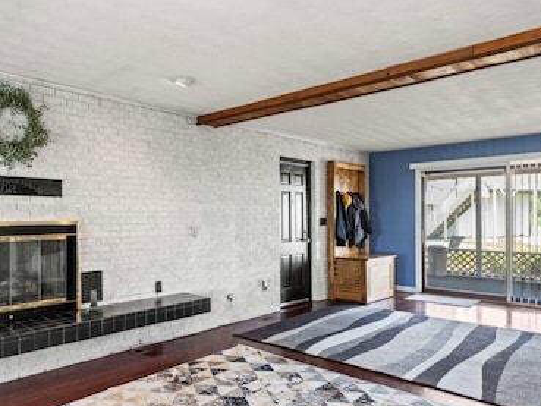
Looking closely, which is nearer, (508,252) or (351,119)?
(351,119)

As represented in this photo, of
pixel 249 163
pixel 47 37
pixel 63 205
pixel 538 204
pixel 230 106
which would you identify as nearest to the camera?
pixel 47 37

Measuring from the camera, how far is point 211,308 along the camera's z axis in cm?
511

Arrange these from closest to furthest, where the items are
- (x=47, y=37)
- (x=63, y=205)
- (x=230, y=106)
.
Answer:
1. (x=47, y=37)
2. (x=63, y=205)
3. (x=230, y=106)

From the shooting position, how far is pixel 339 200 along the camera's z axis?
7483 millimetres

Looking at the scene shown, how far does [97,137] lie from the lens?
4.08 m

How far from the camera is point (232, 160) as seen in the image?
18.4ft

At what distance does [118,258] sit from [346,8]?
9.89ft

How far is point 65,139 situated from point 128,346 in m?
2.12

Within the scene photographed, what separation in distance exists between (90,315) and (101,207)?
1059mm

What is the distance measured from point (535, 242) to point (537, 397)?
418cm

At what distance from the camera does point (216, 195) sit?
5.35m

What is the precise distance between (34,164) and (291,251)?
12.9 feet

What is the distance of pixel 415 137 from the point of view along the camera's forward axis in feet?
22.7

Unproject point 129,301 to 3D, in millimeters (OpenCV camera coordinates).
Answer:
(-1433, 995, 4264)

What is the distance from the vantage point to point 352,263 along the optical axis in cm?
703

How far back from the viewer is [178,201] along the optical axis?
489 cm

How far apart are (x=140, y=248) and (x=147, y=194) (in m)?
0.58

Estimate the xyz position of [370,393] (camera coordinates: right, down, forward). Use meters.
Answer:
(0.72, 1.42, 3.36)

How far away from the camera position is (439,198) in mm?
8730

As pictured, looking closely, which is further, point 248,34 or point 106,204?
point 106,204

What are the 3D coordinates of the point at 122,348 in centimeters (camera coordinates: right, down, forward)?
(-149, 145, 418)

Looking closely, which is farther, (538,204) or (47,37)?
(538,204)
